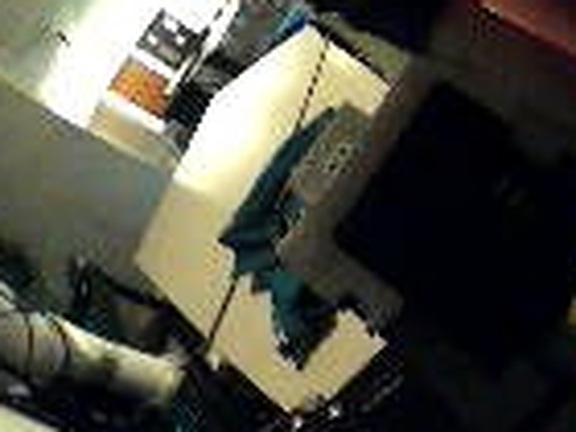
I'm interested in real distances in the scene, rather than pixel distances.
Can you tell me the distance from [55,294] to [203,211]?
1.90 meters

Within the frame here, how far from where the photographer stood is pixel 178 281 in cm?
72.4

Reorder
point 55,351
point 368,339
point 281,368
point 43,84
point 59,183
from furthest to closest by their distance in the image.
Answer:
1. point 43,84
2. point 59,183
3. point 55,351
4. point 281,368
5. point 368,339

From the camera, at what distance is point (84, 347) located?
51.1cm

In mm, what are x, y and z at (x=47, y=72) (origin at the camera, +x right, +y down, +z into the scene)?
(-3383, -1970, 3252)

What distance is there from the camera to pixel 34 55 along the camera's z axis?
3.09 m

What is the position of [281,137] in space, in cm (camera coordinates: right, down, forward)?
(-1.0, -16.1, 63.2)

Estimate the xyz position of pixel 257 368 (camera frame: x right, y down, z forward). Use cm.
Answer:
(-3.6, 20.5, 40.0)

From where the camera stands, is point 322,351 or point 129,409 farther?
point 129,409

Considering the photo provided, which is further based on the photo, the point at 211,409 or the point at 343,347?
the point at 211,409

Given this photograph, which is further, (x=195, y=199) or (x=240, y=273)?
(x=195, y=199)

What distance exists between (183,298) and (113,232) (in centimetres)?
165.8

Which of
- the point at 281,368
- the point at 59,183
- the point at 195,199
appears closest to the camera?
the point at 281,368

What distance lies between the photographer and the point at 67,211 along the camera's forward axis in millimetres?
1795

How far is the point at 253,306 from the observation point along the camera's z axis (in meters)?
0.47

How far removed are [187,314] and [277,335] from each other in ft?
1.12

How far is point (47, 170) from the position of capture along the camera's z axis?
1.66 meters

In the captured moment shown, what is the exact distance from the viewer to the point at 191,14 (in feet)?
15.65

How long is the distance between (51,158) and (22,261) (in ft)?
2.58

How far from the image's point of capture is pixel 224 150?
909 mm

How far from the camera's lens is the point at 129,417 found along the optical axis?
0.56 meters

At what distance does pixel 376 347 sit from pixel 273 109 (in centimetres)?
61.3

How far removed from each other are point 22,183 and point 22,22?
129.57 inches
